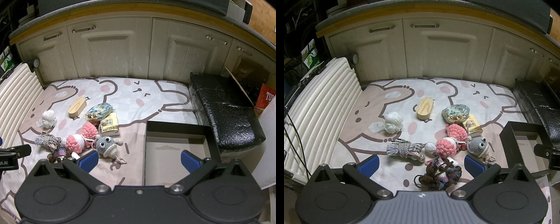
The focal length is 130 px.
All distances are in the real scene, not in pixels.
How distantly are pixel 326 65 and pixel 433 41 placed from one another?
0.468 meters

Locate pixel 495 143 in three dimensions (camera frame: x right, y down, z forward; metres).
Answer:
(0.226, 0.054, 0.346)

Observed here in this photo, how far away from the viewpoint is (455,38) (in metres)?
0.407

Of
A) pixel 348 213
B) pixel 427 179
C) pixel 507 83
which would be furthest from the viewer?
pixel 507 83

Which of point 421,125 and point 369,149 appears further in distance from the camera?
point 421,125

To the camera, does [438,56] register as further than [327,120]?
Yes

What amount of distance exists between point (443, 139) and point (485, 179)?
0.806 ft

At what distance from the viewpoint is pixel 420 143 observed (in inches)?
13.32

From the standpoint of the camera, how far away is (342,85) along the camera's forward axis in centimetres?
42.0

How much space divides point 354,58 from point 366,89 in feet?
0.550

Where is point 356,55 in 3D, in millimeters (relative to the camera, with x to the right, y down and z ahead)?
(-304, -331, 483)

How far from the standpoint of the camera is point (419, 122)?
40.0cm

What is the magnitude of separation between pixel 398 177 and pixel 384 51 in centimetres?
51.6

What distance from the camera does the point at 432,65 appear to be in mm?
546

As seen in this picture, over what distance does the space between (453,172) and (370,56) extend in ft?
1.901

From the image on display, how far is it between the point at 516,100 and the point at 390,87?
0.578 meters

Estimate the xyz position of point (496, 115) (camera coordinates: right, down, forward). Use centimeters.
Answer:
(27.7, -3.7, 41.7)

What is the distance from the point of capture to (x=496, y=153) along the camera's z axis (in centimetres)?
32.4

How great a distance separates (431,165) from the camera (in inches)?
10.81

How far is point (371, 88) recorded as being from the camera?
1.754ft

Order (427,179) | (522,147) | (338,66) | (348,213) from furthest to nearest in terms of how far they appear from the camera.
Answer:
1. (338,66)
2. (522,147)
3. (427,179)
4. (348,213)

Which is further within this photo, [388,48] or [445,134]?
[388,48]

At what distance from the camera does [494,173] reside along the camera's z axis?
0.244 feet
